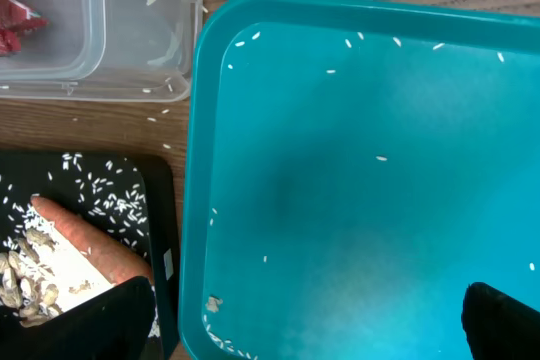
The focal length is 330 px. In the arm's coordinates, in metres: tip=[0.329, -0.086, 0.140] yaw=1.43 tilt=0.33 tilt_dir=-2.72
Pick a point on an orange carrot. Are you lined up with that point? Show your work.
Orange carrot: at (119, 264)
Going straight down, the gripper lands at: (344, 192)
Gap right in the picture ≈ -0.179 m
Gap up in the picture ≈ -0.065 m
Picture right, in the arm's axes = (cos(yaw), sin(yaw)) = (cos(1.43), sin(1.43)) = (0.140, 0.990)
Picture up, in the arm's axes = (-sin(yaw), cos(yaw)) = (-0.990, 0.140)
Move = gap right · picture right + gap up · picture up = -0.179 · (0.140, 0.990) + (-0.065) · (-0.990, 0.140) = (0.039, -0.186) m
Goal = tip + move = (0.329, -0.086) + (0.039, -0.186) = (0.368, -0.272) m
Length of the move = √(0.039² + (-0.186)²) = 0.190 m
Lined up (within 0.02 m)? 0.190 ≥ 0.02, so no
